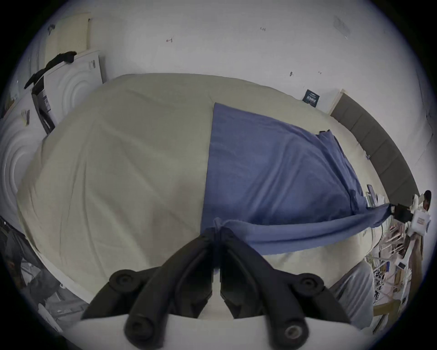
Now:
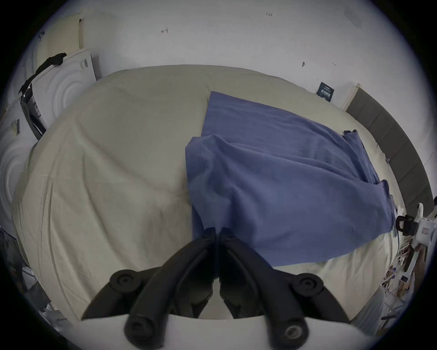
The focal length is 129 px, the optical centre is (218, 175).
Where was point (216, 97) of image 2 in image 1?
[219, 108]
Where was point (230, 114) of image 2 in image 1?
[230, 121]
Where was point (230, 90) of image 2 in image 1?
[228, 101]
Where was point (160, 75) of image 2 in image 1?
[168, 83]
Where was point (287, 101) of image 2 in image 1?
[272, 109]
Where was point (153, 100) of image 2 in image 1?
[172, 106]
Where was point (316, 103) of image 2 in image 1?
[299, 109]
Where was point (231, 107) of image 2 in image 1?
[230, 116]
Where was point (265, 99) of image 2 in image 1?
[254, 108]
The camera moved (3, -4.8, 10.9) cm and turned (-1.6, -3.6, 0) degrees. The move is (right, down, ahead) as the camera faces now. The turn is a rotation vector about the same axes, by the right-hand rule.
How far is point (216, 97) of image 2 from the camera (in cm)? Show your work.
In image 1: (219, 108)
Lens distortion: too large to triangulate
Depth by eye ≈ 24.8 cm
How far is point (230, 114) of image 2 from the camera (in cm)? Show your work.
In image 1: (230, 121)
Lens distortion: too large to triangulate
Depth by eye ≈ 22.1 cm
